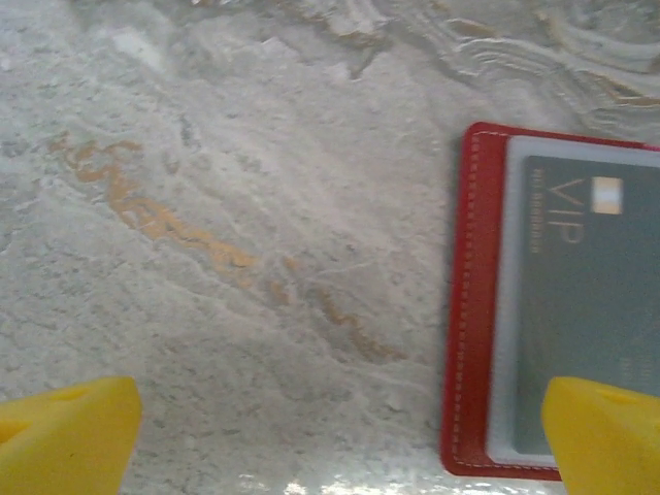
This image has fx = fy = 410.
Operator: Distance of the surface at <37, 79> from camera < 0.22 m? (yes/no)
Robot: Yes
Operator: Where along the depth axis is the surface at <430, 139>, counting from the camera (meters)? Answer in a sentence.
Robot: The camera sees the surface at <430, 139> at a depth of 0.128 m.
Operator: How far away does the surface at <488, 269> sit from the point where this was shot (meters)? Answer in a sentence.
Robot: The surface at <488, 269> has a depth from the camera of 0.119 m.
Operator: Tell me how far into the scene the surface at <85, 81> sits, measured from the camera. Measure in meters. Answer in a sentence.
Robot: Judging by eye, the surface at <85, 81> is 0.124 m from the camera.
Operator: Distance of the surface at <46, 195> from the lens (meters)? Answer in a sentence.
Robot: The estimated depth of the surface at <46, 195> from the camera is 0.122 m.
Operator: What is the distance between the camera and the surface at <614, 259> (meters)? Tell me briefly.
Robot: The depth at the surface at <614, 259> is 0.119 m.
